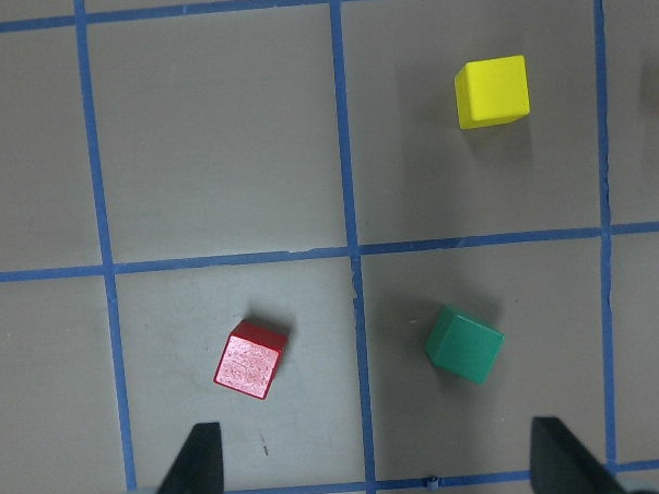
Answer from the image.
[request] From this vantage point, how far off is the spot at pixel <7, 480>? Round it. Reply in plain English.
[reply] The depth is 52 centimeters.
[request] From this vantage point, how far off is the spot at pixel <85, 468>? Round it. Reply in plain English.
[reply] Somewhere near 52 centimeters.
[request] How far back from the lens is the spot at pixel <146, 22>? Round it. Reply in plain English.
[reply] About 48 centimeters from the camera.
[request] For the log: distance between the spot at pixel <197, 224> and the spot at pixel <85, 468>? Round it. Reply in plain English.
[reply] Looks like 28 centimeters.
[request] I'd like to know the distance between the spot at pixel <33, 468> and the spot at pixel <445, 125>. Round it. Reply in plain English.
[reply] I get 54 centimeters.
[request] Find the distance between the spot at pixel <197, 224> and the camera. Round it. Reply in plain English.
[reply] Somewhere near 49 centimeters.
